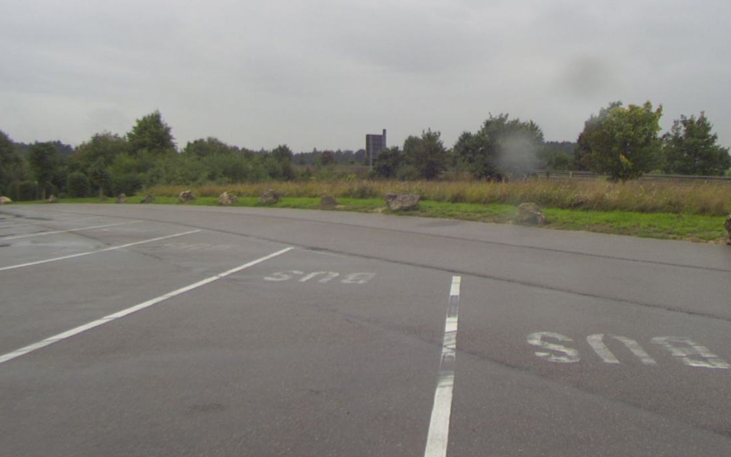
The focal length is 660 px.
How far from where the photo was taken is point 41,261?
1124 centimetres

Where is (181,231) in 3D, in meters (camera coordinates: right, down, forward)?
(-4.71, 0.05, 17.12)

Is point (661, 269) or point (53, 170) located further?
point (53, 170)

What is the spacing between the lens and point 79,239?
15224 millimetres

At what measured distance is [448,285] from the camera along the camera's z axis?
8.82m

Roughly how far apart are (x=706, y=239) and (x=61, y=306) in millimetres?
11912

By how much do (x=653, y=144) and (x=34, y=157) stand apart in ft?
175

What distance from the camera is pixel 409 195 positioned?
72.4ft

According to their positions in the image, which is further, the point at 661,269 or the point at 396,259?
the point at 396,259

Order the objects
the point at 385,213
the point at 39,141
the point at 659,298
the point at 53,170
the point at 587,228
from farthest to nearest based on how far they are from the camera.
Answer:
1. the point at 53,170
2. the point at 39,141
3. the point at 385,213
4. the point at 587,228
5. the point at 659,298

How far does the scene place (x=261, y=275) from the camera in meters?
9.79

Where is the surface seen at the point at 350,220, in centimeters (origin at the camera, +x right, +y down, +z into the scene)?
(-44, -25, 1952)

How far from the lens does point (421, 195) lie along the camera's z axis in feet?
82.7

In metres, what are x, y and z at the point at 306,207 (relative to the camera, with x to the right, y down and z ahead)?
(-2.30, -0.81, 26.08)

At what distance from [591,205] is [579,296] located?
38.3 ft

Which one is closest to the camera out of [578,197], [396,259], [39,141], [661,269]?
[661,269]

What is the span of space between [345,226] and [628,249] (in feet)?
24.9

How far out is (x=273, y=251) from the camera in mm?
12941

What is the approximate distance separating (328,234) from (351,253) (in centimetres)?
383

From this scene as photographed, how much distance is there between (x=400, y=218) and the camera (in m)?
19.5

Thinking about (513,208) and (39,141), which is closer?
(513,208)

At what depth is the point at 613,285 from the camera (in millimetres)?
8727

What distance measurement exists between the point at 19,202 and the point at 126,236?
152ft
